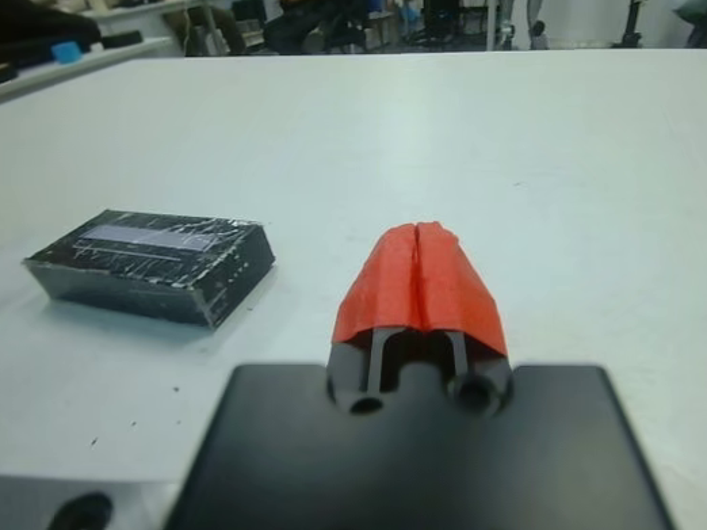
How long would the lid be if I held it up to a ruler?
4.9 in

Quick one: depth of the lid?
7.7 in

